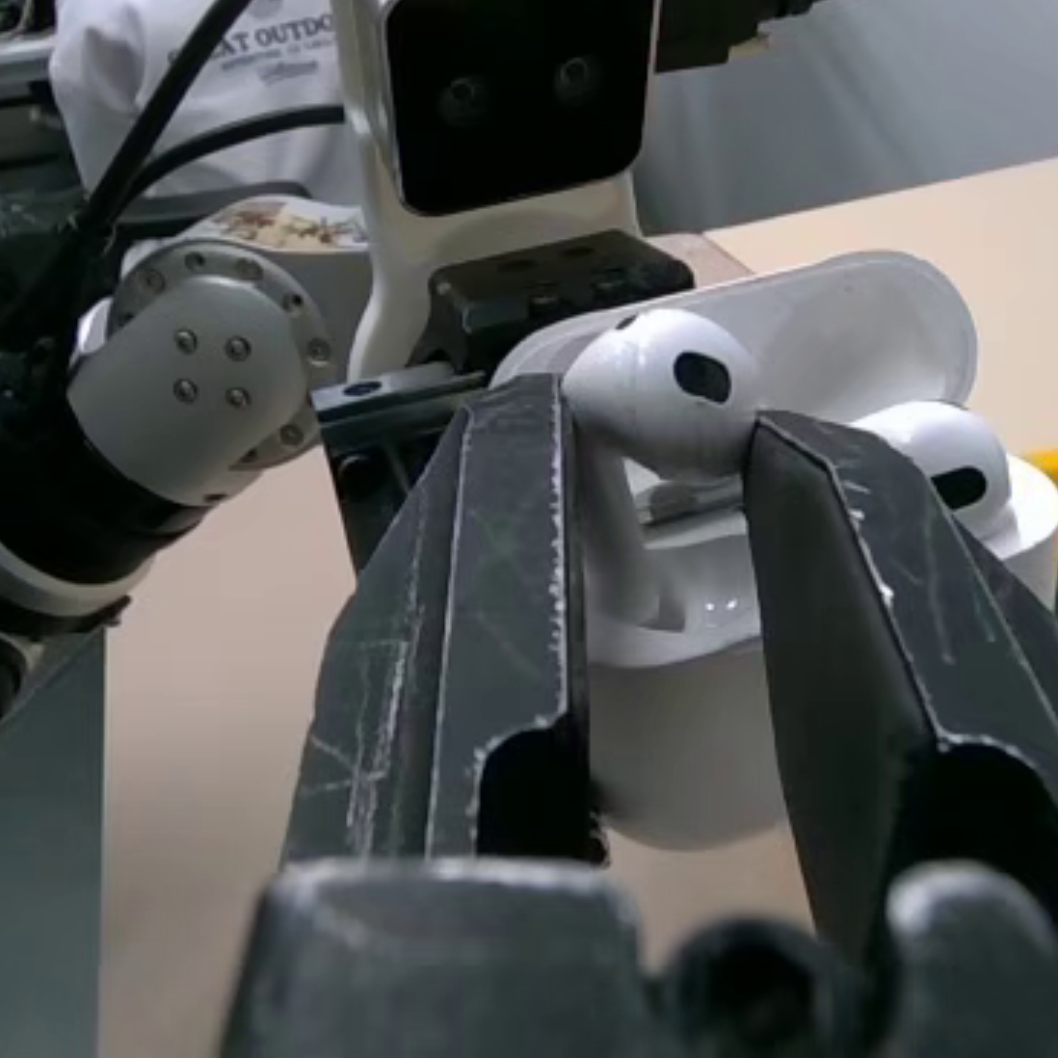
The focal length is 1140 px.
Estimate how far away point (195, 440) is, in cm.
27.4
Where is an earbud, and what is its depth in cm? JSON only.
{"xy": [946, 437], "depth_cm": 12.4}
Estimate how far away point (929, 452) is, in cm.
12.4
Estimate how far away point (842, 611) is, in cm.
7.0
